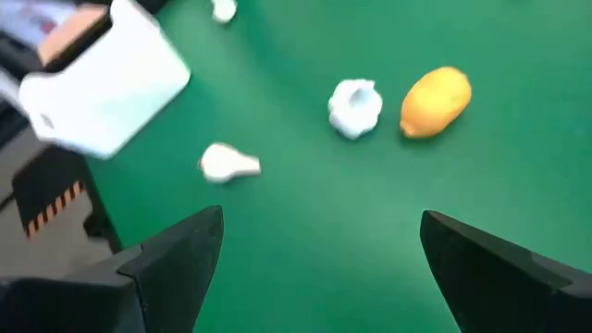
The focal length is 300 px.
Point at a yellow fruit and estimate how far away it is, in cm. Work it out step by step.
Pixel: (438, 96)
Endpoints: (403, 132), (462, 73)
Span in pixels = sqrt((462 - 403)^2 + (132 - 73)^2) = 83 px
Physical span: about 7.7 cm
Depth = focal length * physical span / span in pixels = 300 * 7.7 / 83 = 27.8 cm
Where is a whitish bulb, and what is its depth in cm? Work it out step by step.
Pixel: (225, 165)
Endpoints: (200, 167), (249, 155)
Span in pixels = sqrt((249 - 200)^2 + (167 - 155)^2) = 50 px
Physical span: about 5.6 cm
Depth = focal length * physical span / span in pixels = 300 * 5.6 / 50 = 33.6 cm
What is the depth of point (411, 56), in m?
0.35
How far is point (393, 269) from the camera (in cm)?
27.5
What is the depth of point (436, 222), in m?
0.10
